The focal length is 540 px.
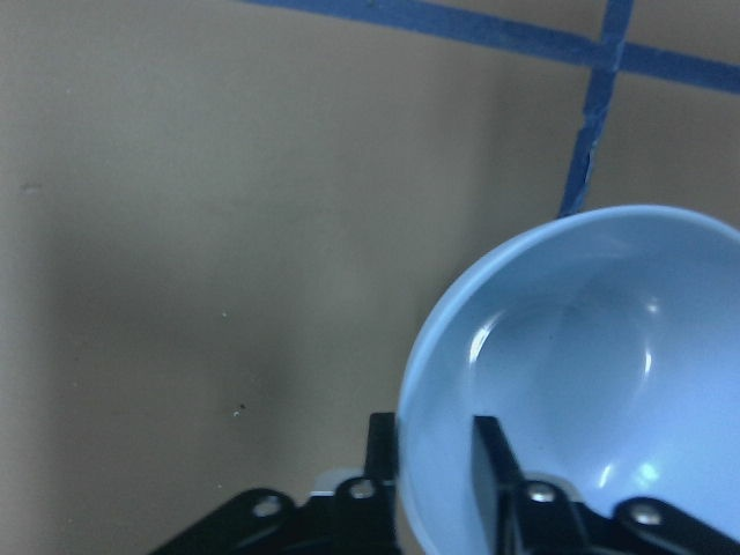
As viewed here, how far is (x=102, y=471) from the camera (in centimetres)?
22.8

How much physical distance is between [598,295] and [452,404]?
0.222 feet

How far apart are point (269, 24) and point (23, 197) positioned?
0.369 feet

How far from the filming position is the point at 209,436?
0.757ft

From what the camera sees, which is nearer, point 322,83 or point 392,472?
point 392,472

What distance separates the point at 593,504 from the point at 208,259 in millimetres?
179

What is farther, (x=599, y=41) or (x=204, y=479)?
(x=204, y=479)

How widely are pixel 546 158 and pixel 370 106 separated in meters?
0.076

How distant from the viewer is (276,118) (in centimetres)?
20.6

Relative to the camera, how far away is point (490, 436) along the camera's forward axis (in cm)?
14.7

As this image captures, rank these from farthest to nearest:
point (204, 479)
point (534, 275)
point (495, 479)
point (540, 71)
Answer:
point (204, 479), point (540, 71), point (534, 275), point (495, 479)

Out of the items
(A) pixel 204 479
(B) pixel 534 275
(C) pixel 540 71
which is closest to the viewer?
(B) pixel 534 275

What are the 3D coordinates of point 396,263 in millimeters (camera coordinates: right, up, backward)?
(10, 7, -224)

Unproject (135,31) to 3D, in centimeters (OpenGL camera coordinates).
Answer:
(-8.6, 9.0, -19.4)

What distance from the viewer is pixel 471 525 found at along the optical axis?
0.593 feet

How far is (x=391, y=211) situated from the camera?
0.219 metres

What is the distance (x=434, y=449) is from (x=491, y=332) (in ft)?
0.164

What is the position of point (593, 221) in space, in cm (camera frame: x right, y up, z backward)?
(7.0, 1.9, -17.0)

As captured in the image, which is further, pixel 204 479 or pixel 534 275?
pixel 204 479

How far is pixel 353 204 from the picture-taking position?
8.51 inches

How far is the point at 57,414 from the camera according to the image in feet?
0.721

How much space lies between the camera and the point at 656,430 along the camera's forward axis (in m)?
0.206

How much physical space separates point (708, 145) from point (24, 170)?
278mm
